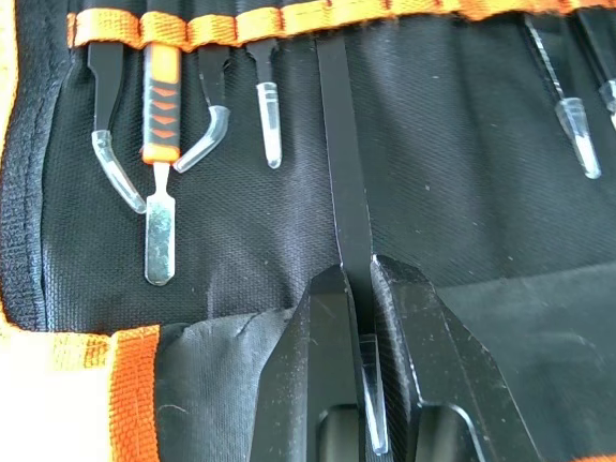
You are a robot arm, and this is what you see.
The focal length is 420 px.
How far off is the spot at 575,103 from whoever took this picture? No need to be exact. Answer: About 13 centimeters.
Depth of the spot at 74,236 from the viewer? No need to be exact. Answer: The spot at 74,236 sits about 10 centimeters away.
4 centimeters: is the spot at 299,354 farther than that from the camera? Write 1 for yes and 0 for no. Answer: 1
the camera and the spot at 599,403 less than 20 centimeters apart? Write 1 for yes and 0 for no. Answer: 1
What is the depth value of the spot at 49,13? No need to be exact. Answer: 12 centimeters from the camera.
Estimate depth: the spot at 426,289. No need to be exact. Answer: About 8 centimeters from the camera.
